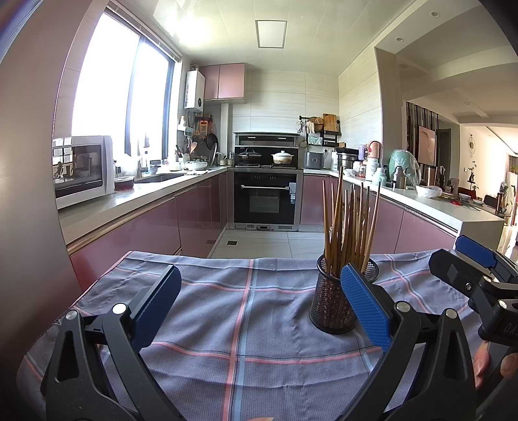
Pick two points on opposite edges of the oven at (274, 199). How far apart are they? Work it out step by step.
Real size ≈ 84.0 cm
Edge pixels: (233, 197), (300, 201)
Size in pixels = sqrt((300 - 233)^2 + (201 - 197)^2) = 67 px
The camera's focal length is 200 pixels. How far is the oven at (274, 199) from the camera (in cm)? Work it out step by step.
Distance = focal length * real size / size in pixels = 200 * 84.0 / 67 = 250.7 cm
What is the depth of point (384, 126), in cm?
152.0
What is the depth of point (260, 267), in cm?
40.0
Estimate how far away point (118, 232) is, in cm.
54.6
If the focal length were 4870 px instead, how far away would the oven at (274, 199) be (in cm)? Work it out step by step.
Distance = focal length * real size / size in pixels = 4870 * 84.0 / 67 = 6105.7 cm
